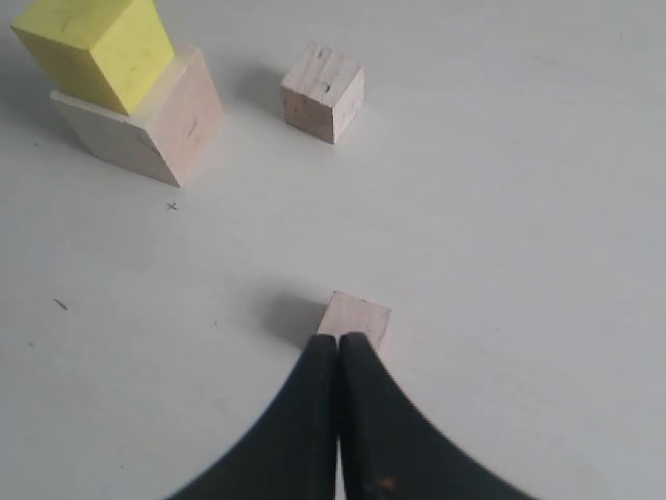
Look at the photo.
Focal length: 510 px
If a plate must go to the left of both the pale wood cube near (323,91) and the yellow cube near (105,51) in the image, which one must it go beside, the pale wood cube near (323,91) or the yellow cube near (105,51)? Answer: the yellow cube
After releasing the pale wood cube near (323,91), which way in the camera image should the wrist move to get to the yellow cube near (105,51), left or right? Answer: left
